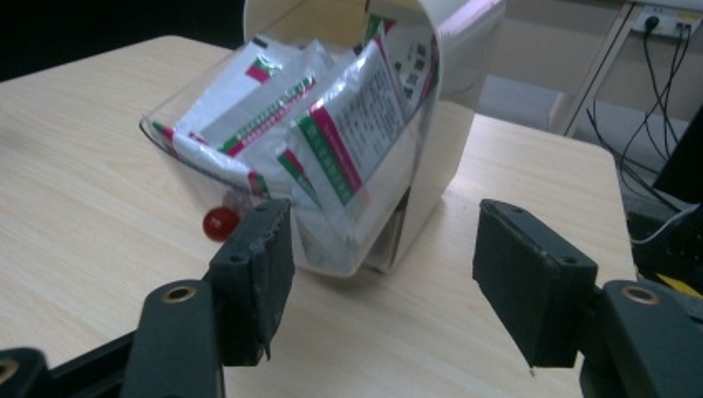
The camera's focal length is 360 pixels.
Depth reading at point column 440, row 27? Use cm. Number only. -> 16.7
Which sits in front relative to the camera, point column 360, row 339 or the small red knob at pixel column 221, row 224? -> small red knob at pixel column 221, row 224
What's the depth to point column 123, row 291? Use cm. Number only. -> 26.7
